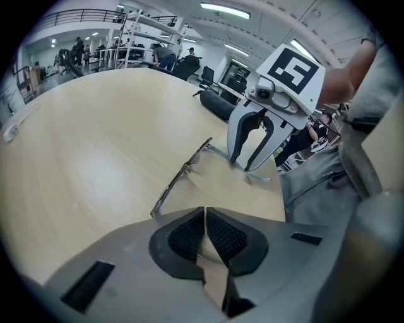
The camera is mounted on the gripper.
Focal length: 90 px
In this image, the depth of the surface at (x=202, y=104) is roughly 12.9 in.
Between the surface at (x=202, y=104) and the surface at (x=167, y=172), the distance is 12.2 in.
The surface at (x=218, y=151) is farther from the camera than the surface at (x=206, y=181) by 2.1 in.
